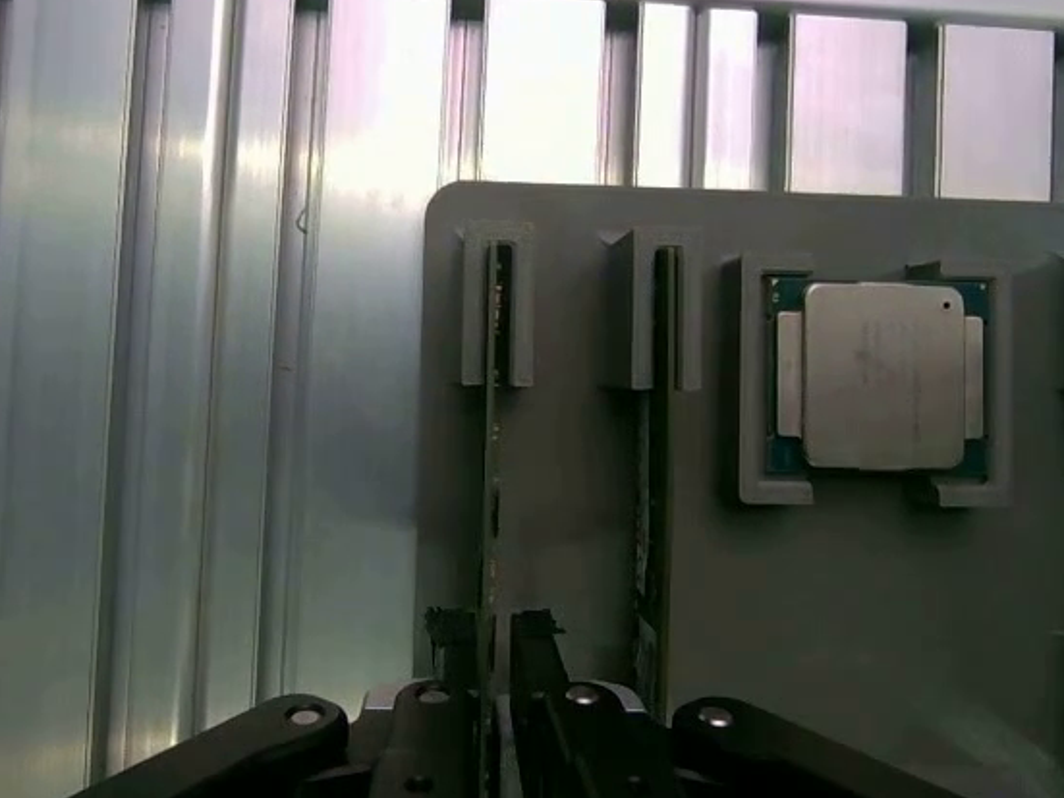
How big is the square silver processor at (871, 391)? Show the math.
Physical size ≈ 4.2 cm
Endpoints: (871, 285), (871, 470)
Size in the image = 470 − 285 = 185 px
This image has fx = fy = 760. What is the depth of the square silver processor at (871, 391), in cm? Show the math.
Depth = focal length × physical size ÷ size in the image = 760 × 4.2 ÷ 185 = 17.3 cm
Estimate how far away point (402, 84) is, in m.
0.192
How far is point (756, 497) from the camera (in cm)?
17.3
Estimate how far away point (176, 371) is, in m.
0.188
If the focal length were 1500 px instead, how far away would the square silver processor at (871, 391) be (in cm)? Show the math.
Depth = focal length × physical size ÷ size in the image = 1500 × 4.2 ÷ 185 = 34.1 cm
